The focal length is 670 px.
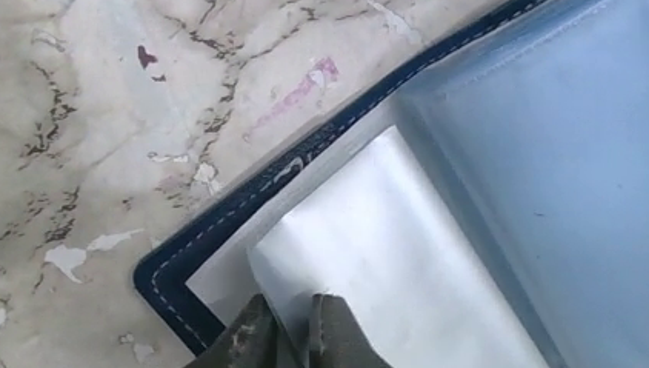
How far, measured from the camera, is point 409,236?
159mm

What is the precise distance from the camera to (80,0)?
13.5 centimetres

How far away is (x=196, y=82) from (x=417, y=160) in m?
0.05

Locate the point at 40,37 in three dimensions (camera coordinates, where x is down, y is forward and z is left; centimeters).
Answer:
(-2.9, 13.4, 5.6)

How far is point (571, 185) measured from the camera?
0.476 ft

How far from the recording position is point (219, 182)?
0.493 feet

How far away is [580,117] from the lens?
14.0 cm

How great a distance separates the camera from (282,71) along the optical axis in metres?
0.15

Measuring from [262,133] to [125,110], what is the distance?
1.17 inches

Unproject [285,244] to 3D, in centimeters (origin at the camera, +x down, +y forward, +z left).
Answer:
(1.4, 15.2, 0.9)

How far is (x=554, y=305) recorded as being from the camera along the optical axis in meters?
0.16

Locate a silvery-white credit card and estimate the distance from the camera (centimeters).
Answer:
[396, 265], 16.0 centimeters

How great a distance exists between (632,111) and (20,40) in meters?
0.13

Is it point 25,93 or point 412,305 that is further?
point 412,305

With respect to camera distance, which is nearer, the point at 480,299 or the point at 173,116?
the point at 173,116

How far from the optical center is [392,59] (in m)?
0.16

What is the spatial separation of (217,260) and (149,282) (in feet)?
0.05
